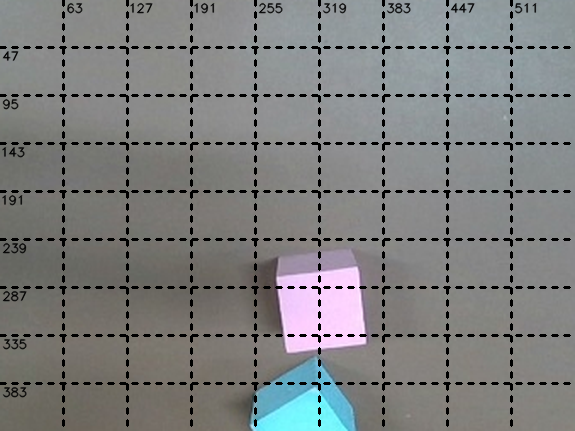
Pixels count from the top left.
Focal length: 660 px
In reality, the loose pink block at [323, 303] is 6.1 cm wide.
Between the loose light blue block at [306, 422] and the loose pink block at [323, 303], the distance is 9.8 cm.
